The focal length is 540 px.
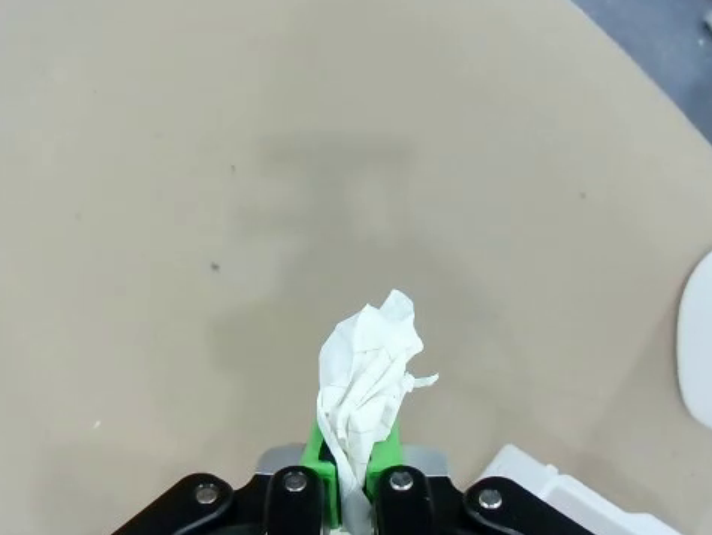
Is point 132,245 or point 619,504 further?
point 619,504

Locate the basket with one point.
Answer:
(555, 486)

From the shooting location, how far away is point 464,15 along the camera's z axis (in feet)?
0.934

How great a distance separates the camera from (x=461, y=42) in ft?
0.938

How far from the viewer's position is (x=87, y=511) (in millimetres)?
284

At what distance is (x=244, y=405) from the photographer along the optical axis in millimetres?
288

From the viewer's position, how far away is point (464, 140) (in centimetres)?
29.0

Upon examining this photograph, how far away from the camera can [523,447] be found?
30.7 cm

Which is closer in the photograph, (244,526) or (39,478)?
(244,526)

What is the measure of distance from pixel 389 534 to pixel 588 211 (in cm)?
26.4

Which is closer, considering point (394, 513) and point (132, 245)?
point (394, 513)

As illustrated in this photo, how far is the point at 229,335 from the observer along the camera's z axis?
0.935 feet

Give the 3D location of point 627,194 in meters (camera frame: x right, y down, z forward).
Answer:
(0.164, -0.044, 0.302)

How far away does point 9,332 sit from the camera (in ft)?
0.891

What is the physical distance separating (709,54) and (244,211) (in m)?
1.540

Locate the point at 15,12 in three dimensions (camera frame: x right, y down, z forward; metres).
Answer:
(-0.204, -0.151, 0.257)

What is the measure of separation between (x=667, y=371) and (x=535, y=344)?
0.341 feet

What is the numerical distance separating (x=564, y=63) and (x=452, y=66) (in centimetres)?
7.0
